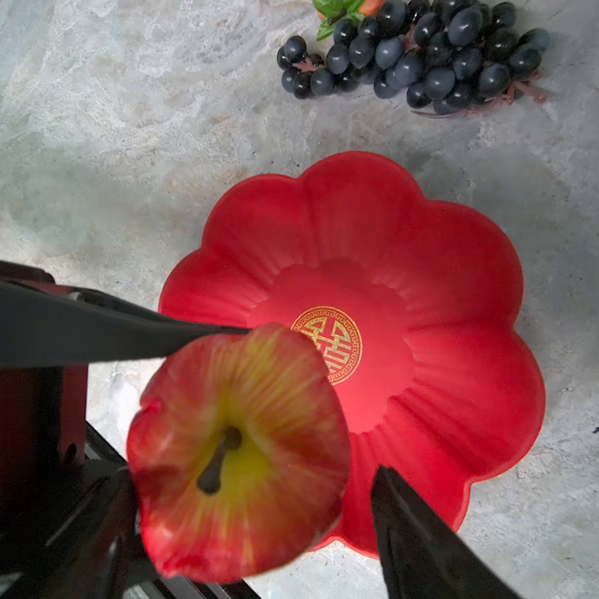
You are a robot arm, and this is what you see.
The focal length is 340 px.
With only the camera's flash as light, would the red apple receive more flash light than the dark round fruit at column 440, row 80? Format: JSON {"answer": "yes"}
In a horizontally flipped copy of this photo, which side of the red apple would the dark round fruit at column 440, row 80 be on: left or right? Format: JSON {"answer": "left"}
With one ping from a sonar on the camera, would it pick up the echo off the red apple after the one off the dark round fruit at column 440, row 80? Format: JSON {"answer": "no"}
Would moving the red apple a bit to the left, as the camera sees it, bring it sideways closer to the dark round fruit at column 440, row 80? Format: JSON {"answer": "no"}
